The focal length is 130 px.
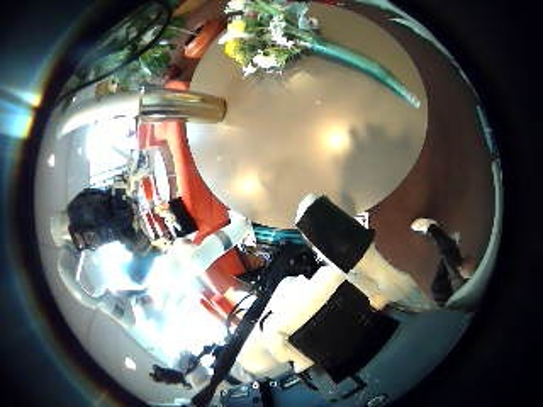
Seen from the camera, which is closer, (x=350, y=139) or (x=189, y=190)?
(x=350, y=139)

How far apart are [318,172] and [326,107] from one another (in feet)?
0.510

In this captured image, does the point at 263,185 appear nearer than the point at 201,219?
Yes

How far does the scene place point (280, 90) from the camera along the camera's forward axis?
27.2 cm

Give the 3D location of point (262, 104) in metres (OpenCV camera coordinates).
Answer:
(-0.016, -0.274, 0.312)

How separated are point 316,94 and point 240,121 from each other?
24.2 centimetres

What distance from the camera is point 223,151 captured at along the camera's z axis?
1.459ft

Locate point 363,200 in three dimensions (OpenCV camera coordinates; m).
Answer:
(0.223, 0.001, 0.256)

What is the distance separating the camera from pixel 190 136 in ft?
1.740

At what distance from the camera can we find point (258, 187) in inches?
16.01

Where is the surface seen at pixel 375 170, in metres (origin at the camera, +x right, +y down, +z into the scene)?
(0.235, -0.066, 0.223)

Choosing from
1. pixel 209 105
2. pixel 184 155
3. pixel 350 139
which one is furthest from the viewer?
pixel 184 155

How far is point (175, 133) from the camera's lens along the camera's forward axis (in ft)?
2.758

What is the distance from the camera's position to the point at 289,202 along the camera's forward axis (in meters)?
0.366

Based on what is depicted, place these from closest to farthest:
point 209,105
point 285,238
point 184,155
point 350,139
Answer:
point 350,139
point 209,105
point 285,238
point 184,155

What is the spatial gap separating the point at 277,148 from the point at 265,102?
5.51 inches

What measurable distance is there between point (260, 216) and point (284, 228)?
9.3cm

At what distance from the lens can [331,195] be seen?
0.296 metres

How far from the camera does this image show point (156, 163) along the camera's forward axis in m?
1.722

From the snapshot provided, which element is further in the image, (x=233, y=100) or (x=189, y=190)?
(x=189, y=190)

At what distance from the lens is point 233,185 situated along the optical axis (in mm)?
467

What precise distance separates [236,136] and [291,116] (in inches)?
7.59

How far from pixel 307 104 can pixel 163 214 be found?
4.593 ft
